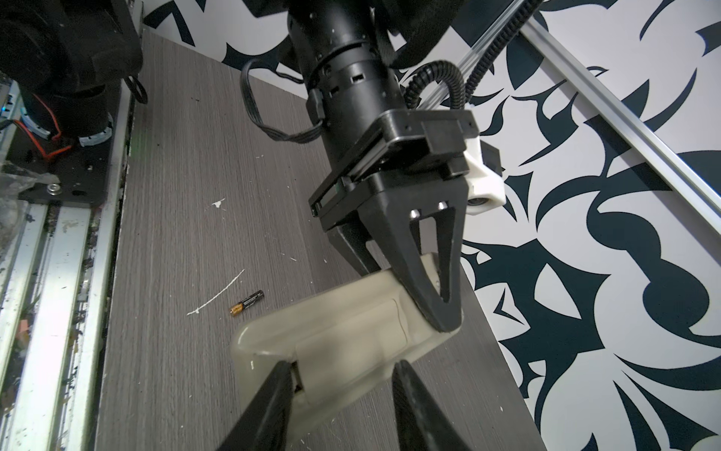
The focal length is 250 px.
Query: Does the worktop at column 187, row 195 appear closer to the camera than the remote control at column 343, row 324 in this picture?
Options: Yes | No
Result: No
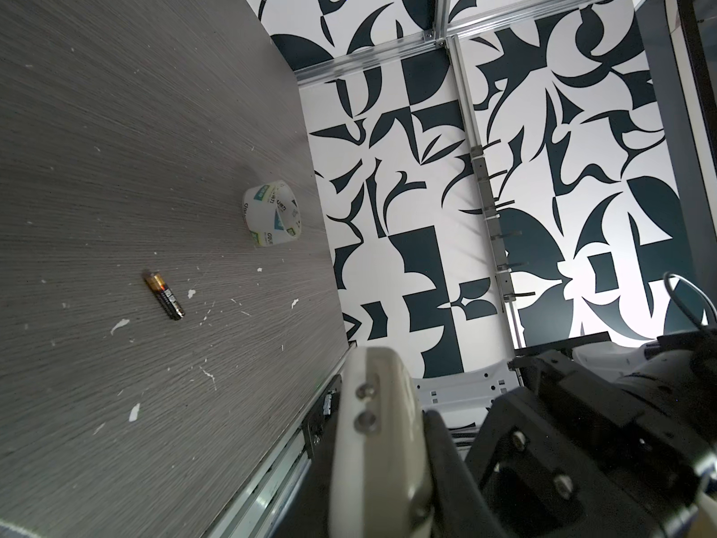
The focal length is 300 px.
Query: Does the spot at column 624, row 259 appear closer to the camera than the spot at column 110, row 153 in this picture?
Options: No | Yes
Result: No
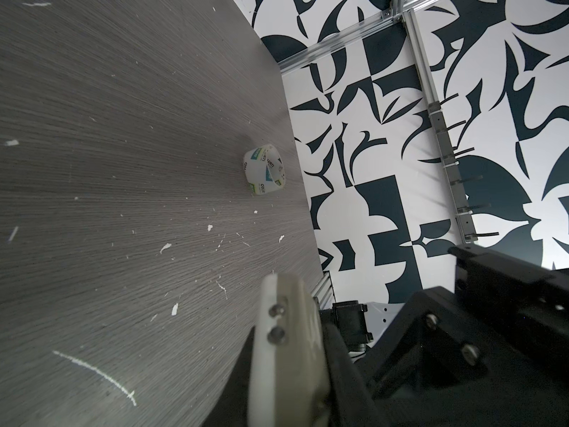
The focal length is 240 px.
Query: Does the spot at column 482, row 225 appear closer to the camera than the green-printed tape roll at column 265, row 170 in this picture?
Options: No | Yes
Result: No
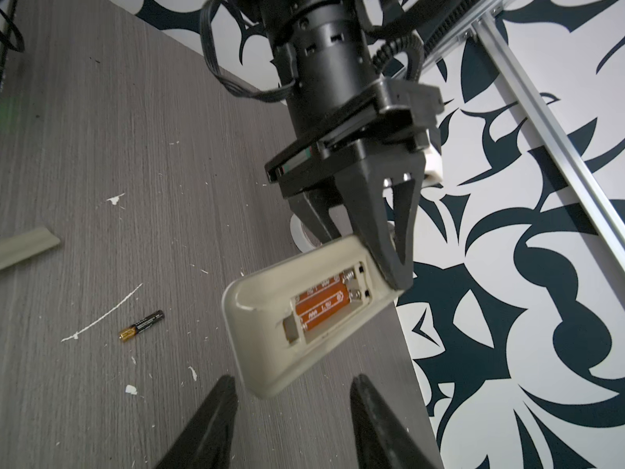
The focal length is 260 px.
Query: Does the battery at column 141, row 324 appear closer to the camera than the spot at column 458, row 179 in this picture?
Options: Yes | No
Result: Yes
